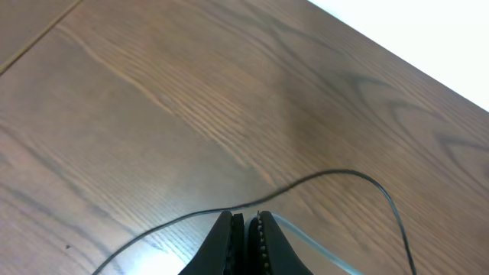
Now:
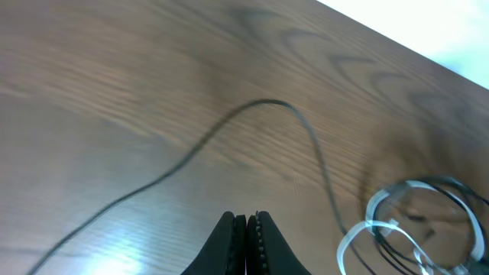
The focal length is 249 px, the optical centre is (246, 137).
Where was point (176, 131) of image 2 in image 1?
[269, 168]
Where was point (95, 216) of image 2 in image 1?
[183, 220]
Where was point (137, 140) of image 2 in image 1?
[235, 167]
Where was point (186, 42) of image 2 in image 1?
[298, 94]
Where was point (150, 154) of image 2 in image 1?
[242, 182]
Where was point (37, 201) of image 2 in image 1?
[148, 192]
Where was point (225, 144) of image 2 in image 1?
[310, 194]
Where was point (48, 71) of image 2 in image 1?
[188, 95]
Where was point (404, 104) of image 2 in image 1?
out of view
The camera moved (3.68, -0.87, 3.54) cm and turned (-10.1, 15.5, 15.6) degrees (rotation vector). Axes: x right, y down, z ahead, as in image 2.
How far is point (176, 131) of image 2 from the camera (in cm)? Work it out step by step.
Match in image 1: (269, 168)
Lens distortion: small
With the camera's turn undone = (269, 168) rotated by (10.1, -15.5, -15.6) degrees = (203, 126)
Parallax in x = 203 − 176 = 27 px
Pixels from centre = 203 − 246 = -43 px
Depth = (focal length × move right − pixels from centre × move ahead) / parallax = (249 × 3.68 − (-43) × 3.54) / 27 = (916.32 − (-152.22)) / 27 = 1068.54 / 27 = 39.6 cm
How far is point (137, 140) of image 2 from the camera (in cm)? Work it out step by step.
Match in image 1: (235, 167)
Lens distortion: small
With the camera's turn undone = (235, 167) rotated by (10.1, -15.5, -15.6) degrees = (169, 135)
Parallax in x = 169 − 137 = 32 px
Pixels from centre = 169 − 246 = -77 px
Depth = (focal length × move right − pixels from centre × move ahead) / parallax = (249 × 3.68 − (-77) × 3.54) / 32 = (916.32 − (-272.58)) / 32 = 1188.9 / 32 = 37.2 cm
